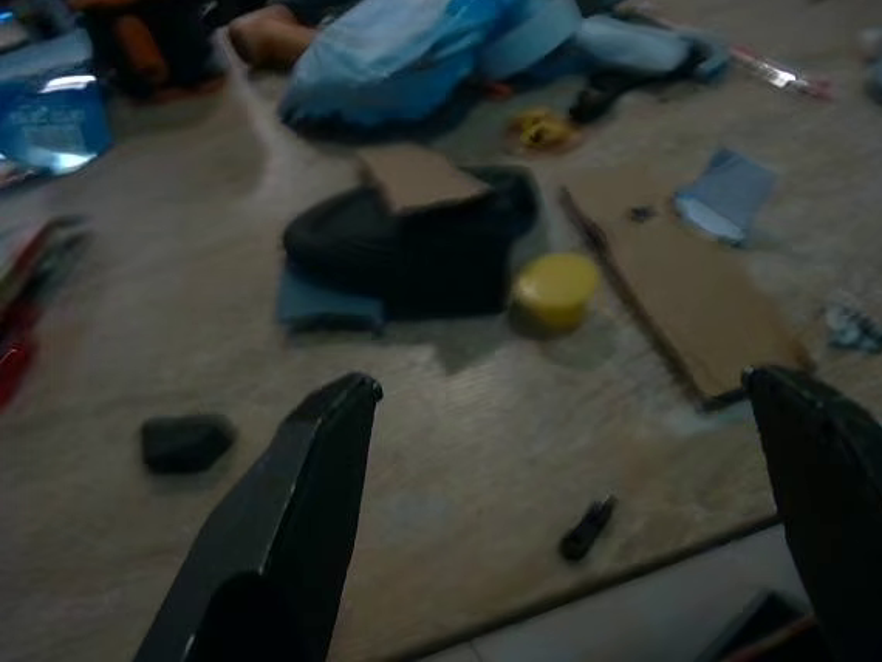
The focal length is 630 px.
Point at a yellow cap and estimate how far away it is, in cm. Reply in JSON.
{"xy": [556, 293], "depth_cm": 22.9}
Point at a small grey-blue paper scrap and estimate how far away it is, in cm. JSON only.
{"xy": [728, 191], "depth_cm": 27.6}
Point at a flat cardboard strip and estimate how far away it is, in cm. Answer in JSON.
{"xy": [681, 283], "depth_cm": 24.0}
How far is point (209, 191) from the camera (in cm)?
36.1
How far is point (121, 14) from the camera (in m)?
0.469
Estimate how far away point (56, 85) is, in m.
0.446
